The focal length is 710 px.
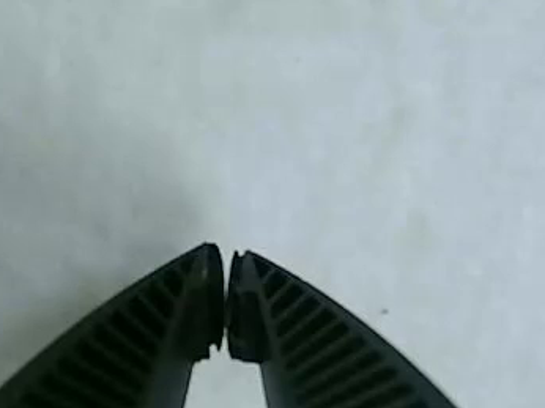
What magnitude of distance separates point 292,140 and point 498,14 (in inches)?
2.25

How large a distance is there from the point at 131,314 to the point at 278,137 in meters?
0.06

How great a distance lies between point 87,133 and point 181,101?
0.02 m

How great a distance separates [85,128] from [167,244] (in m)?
0.03

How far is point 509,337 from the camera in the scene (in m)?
0.17

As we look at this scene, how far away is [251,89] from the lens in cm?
15.2

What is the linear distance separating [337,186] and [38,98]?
0.07 meters

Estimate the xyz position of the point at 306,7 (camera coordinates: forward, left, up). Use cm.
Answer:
(15.3, -0.7, 4.3)

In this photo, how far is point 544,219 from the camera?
0.568 ft

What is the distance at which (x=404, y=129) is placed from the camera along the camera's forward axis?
6.35 inches

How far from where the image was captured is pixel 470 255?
0.17 meters

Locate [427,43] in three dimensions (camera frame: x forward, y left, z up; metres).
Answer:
(0.160, -0.035, 0.036)

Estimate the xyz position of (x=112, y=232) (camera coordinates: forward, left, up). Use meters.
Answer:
(0.147, 0.033, -0.006)

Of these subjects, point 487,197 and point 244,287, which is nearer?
point 244,287

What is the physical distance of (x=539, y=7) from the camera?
0.545ft

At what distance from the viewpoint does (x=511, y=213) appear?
0.17m

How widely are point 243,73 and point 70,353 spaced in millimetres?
72

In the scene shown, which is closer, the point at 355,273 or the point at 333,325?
the point at 333,325

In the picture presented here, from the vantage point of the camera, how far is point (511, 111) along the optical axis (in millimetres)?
167

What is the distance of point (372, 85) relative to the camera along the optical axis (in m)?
0.16

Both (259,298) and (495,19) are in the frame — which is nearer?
(259,298)
